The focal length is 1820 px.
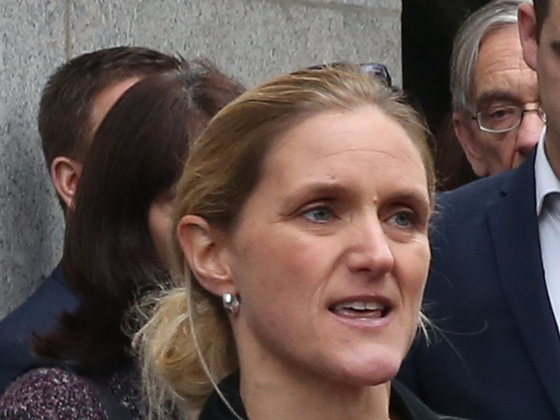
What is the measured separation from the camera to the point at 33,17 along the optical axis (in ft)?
15.9

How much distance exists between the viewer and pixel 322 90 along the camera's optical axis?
279 cm

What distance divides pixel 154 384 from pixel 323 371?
540mm

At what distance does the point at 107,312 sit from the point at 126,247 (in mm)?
148

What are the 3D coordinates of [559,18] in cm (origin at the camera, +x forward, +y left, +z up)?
(340, -52, 36)

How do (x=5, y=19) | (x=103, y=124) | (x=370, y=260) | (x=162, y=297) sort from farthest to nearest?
(x=5, y=19), (x=103, y=124), (x=162, y=297), (x=370, y=260)

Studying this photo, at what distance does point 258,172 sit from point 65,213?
2.02 m

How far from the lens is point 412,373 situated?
3430 mm

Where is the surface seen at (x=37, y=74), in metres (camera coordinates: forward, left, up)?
(4.86, 0.64, 0.36)

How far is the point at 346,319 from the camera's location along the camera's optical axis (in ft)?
8.44

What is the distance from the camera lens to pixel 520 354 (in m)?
3.35

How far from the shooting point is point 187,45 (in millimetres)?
5293

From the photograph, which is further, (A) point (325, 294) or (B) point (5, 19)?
(B) point (5, 19)

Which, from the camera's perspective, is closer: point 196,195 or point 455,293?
point 196,195

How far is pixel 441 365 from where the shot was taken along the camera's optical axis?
339cm

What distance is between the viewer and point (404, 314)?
2607mm

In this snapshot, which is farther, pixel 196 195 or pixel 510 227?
pixel 510 227

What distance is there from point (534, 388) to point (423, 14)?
5.33 meters

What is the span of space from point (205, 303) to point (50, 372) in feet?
2.51

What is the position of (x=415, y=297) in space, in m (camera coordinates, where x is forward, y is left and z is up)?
(2.63, -0.20, -0.13)

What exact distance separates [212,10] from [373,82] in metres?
2.50

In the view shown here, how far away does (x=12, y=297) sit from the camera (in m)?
4.73

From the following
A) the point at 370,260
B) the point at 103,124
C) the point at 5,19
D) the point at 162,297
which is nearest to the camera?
the point at 370,260
